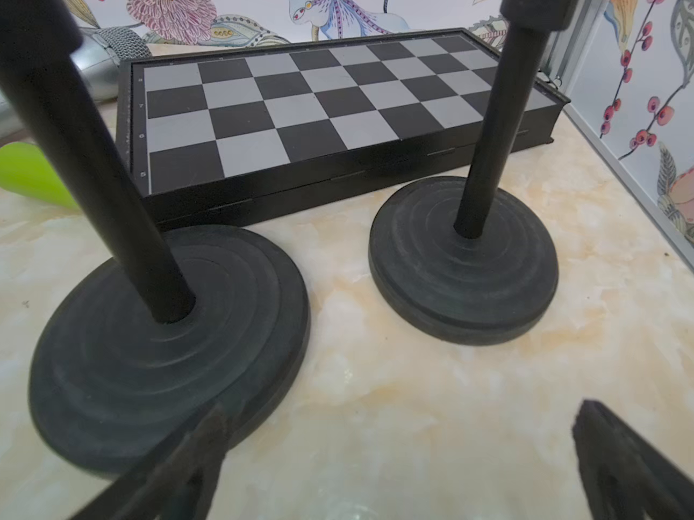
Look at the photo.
Calculate the distance from the spot at (285,181) to the spot at (567,512). [centimeters]
approx. 21.1 centimeters

Calculate the distance from the spot at (192,26) to the spot at (687,41). [centimeters]
approx. 52.4 centimeters

Calculate the distance from the spot at (42,405) to the spot at (478,179). [centimeters]
approx. 20.5 centimeters

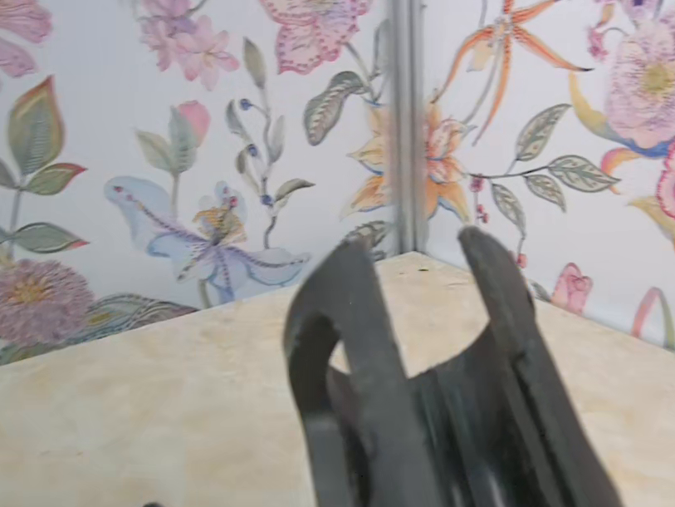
Calculate the distance from the spot at (177,92) to the spot at (269,316). [centimeters]
approx. 23.7 centimeters

Calculate the distance from the spot at (16,471) to the spot at (511,61). [centimeters]
approx. 55.8 centimeters

Calculate the distance from the spot at (560,99) to the spot at (432,176). [centimeters]
approx. 22.0 centimeters

